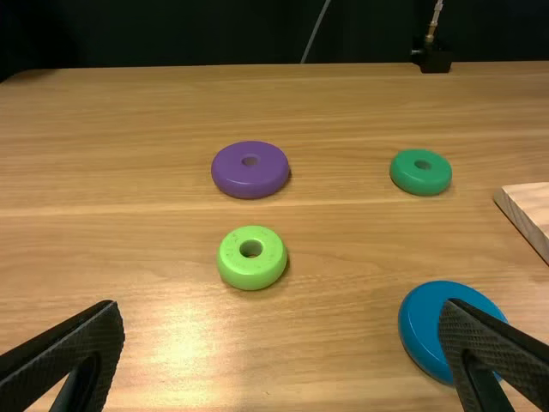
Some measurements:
Input: Find how much deeper the point at (39, 156) is than the point at (389, 220) in this image.
Output: 7.3 centimetres
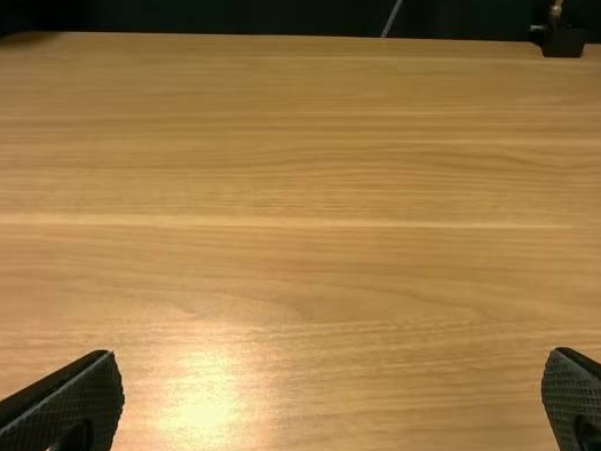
Input: Find how much deeper the point at (110, 157) is than the point at (434, 357) in this image.
Output: 14.2 centimetres
